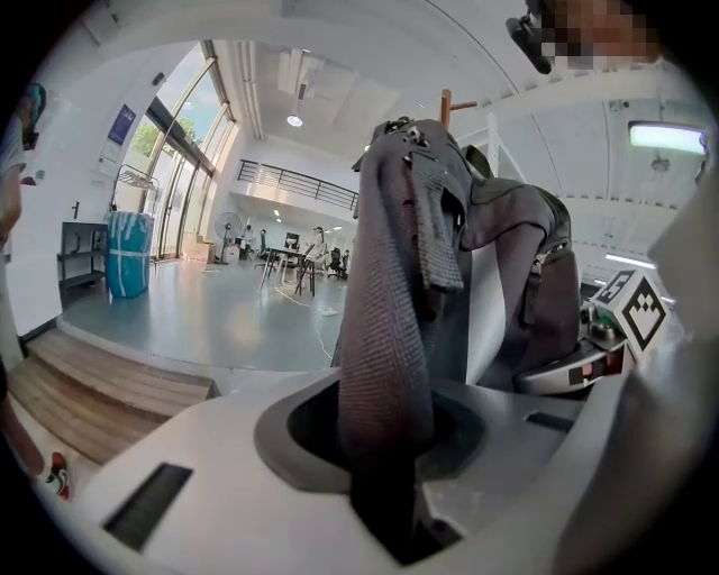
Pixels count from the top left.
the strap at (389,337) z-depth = 0.07 m.
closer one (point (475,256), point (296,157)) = Point (475,256).
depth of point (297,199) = 5.22 m.
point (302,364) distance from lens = 1.17 m.
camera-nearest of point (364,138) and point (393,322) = Point (393,322).
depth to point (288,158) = 4.69 m.
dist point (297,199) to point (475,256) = 6.31 m.
